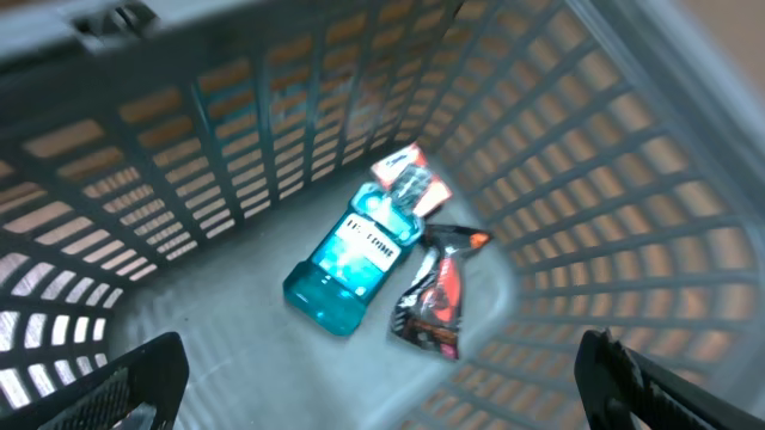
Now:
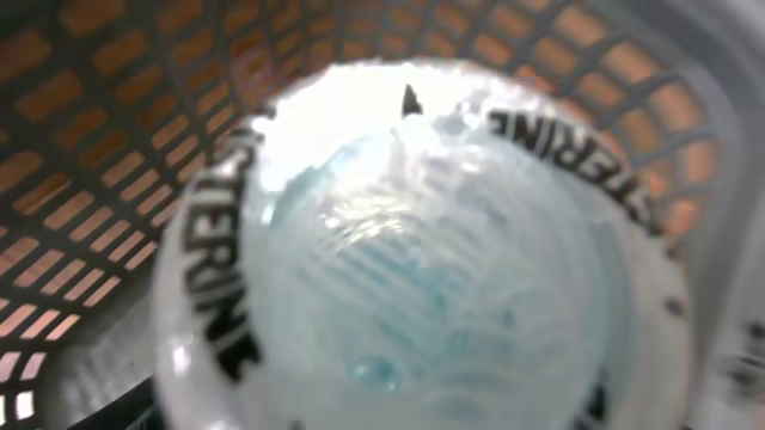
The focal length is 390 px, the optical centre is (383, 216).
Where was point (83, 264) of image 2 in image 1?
[181, 227]
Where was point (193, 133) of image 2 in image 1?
[302, 142]
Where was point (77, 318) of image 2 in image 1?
[155, 267]
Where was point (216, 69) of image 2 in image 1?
[343, 98]
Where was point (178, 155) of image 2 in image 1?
[284, 157]
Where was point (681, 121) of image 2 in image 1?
[733, 262]
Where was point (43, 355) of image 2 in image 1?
[121, 291]
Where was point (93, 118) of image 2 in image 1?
[246, 122]
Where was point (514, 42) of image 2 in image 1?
[601, 146]
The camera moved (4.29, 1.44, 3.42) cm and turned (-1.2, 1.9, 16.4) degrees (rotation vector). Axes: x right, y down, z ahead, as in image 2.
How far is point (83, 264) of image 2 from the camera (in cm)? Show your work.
Same point in image 1: (181, 227)
Lens distortion: small
With the camera's turn undone = (181, 227) rotated by (1.2, -1.9, -16.4) degrees = (175, 278)
Disparity in x = 175 - 83 = 92 px
Pixels from centre = 175 - 383 = -208 px
Depth = (focal length · move right - pixels from centre · move ahead) / disparity = (390 · 4.29 - (-208) · 3.42) / 92 = (1673.1 - (-711.36)) / 92 = 2384.46 / 92 = 25.9 cm
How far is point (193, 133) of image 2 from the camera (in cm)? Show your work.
Same point in image 1: (302, 142)
Lens distortion: small
With the camera's turn undone = (302, 142) rotated by (1.2, -1.9, -16.4) degrees = (269, 161)
Disparity in x = 269 - 193 = 76 px
Pixels from centre = 269 - 383 = -114 px
Depth = (focal length · move right - pixels from centre · move ahead) / disparity = (390 · 4.29 - (-114) · 3.42) / 76 = (1673.1 - (-389.88)) / 76 = 2062.98 / 76 = 27.1 cm
